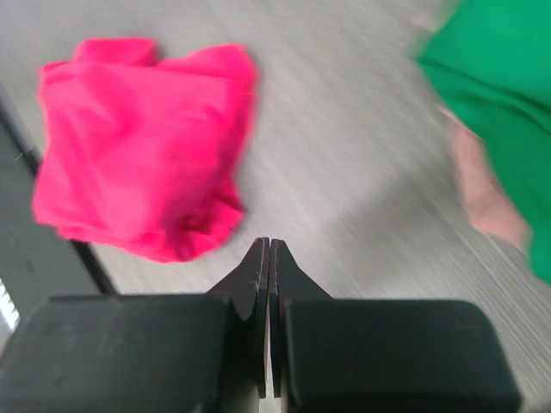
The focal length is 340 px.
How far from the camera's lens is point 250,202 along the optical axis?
0.29 metres

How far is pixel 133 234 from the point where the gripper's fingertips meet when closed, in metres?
0.13

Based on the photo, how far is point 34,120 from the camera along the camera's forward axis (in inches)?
13.98

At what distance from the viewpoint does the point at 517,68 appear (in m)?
0.17

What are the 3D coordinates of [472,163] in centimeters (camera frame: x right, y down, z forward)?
(13.3, -2.9, 22.8)

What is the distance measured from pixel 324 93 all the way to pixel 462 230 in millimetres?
149

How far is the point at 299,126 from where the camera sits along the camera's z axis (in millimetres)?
278

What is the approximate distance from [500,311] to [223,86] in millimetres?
268

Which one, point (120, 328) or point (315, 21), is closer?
point (120, 328)

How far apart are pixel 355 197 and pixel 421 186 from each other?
4.9 cm

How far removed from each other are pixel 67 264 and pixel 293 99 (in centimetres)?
28.2

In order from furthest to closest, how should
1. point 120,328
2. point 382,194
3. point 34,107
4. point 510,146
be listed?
point 34,107
point 382,194
point 510,146
point 120,328

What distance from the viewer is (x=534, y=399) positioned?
238 millimetres

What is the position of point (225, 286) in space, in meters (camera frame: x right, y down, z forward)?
(-0.014, 0.021, 0.090)

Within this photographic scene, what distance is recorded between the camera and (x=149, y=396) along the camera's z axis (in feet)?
0.10

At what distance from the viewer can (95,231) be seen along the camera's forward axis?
0.908 ft

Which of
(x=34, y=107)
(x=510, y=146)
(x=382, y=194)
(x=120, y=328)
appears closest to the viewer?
(x=120, y=328)

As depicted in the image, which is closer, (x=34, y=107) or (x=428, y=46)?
(x=428, y=46)

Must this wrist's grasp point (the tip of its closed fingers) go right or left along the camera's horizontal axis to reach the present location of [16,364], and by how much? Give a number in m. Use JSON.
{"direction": "left", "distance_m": 0.021}

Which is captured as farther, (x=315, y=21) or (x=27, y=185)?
(x=27, y=185)

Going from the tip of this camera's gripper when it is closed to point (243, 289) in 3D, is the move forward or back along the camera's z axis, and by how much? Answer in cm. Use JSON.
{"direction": "back", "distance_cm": 6.1}

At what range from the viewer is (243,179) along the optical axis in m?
0.29

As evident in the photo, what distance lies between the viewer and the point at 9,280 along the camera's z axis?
14.36 inches

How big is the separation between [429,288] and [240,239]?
0.514 feet

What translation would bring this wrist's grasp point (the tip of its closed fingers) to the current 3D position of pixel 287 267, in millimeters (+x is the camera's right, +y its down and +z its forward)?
(6, 1, -43)

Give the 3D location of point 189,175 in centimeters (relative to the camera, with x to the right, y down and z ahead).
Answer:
(-6.2, -2.2, 24.2)

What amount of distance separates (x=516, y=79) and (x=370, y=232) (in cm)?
13.7
